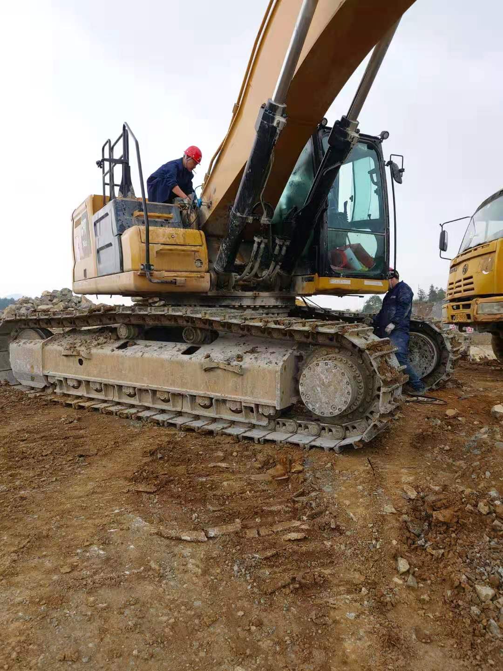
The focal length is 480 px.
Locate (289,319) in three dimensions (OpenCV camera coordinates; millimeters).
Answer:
(381, -161, 4852)

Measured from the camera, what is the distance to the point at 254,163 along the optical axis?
187 inches

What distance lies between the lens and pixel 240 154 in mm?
5195

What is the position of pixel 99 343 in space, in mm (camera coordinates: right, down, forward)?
(-2061, 104, 6566)

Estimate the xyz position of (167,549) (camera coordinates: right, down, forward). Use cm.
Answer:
(-50, 129, 291)

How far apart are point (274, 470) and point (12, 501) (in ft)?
6.72

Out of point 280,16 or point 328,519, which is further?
point 280,16

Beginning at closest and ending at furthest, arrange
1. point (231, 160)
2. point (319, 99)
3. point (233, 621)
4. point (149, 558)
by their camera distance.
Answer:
point (233, 621) < point (149, 558) < point (319, 99) < point (231, 160)

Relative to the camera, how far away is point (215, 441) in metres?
4.96

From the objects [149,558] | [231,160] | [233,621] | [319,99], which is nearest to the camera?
[233,621]

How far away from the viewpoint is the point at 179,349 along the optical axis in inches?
225

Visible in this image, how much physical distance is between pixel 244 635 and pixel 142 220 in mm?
4654

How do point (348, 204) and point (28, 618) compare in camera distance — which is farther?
point (348, 204)

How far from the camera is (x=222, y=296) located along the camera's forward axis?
5938 mm

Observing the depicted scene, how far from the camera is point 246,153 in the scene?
5090 millimetres

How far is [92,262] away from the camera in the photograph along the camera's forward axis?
6.66 m

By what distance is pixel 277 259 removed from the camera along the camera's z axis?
5.68 metres

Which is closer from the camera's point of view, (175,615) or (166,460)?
(175,615)

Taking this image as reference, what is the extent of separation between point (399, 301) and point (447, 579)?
14.9 ft

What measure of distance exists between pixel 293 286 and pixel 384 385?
2140 millimetres

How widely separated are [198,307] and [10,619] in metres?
3.82

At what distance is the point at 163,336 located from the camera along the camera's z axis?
6.46 metres

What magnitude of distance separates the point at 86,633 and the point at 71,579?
0.48 meters
